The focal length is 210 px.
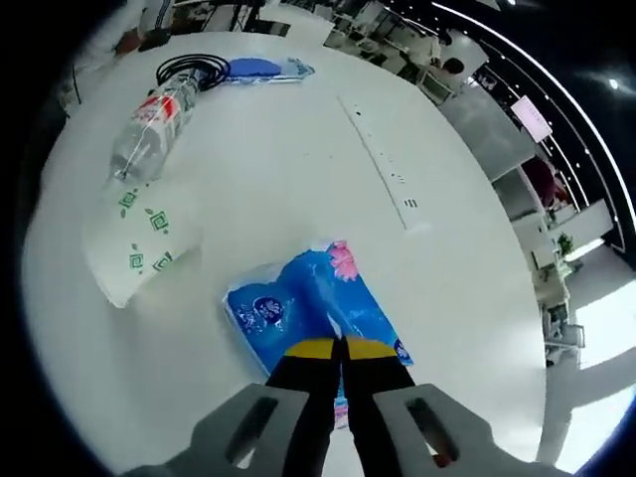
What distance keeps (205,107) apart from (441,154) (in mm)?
506

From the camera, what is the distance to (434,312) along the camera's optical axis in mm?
230

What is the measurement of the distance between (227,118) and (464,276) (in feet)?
1.34

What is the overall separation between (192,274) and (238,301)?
5.0 centimetres

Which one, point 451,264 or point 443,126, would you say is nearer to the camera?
point 451,264

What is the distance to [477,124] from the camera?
2.306 ft

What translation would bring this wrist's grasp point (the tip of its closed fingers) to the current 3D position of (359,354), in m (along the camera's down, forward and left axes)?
(0.000, -0.034, 0.000)

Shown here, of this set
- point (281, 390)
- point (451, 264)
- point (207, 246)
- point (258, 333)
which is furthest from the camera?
point (451, 264)

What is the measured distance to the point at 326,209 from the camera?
8.52 inches

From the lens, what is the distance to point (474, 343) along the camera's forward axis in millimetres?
245

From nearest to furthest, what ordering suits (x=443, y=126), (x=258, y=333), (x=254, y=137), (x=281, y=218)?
(x=258, y=333), (x=281, y=218), (x=254, y=137), (x=443, y=126)

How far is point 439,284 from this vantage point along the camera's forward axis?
251 millimetres

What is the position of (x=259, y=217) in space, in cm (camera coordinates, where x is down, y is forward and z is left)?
(-2.3, 18.0, 6.8)

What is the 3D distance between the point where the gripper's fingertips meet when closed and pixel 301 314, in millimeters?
35

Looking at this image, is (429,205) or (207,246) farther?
(429,205)

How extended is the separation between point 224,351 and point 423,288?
0.22 m

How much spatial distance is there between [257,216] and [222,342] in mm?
112

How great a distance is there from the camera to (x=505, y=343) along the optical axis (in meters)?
0.29

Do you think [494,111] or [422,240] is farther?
[494,111]

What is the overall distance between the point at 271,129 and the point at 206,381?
0.893 ft

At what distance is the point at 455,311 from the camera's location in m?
0.25

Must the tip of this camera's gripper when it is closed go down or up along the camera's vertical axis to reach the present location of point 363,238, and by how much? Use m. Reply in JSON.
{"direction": "up", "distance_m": 0.060}

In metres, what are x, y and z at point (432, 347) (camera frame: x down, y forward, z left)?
(0.123, 0.208, -0.113)

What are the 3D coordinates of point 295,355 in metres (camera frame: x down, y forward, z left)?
(0.055, 0.091, 0.020)

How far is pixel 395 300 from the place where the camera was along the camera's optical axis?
0.688 ft

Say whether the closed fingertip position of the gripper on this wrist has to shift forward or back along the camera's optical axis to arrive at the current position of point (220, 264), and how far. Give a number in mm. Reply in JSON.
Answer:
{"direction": "forward", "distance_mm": 21}

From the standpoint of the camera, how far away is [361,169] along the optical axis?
26.9 centimetres
